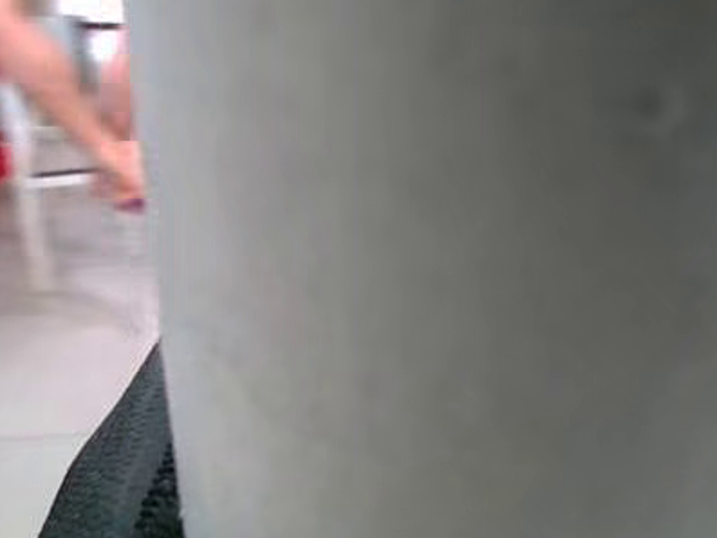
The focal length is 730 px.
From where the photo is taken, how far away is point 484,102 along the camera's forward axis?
0.044 meters

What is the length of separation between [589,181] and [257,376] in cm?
2.8

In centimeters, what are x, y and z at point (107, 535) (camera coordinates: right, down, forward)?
(-2.1, 2.2, 6.2)

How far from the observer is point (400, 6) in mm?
42

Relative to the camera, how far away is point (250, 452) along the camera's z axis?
0.059m

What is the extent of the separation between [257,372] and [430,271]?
1.6cm

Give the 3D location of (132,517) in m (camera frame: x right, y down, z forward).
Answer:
(-0.019, 0.021, 0.063)

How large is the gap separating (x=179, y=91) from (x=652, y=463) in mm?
43

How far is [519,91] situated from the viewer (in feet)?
0.141

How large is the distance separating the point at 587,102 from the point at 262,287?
0.025 meters

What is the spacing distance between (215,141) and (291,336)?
1.5 centimetres

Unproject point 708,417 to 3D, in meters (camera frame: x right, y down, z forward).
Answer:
(0.025, 0.010, 0.053)

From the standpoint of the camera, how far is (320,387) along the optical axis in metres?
0.054

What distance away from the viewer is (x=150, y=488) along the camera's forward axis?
0.065 meters

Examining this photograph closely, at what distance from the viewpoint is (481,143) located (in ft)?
0.146

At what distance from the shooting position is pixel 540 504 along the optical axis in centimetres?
5.6

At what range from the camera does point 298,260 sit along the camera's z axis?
0.165ft
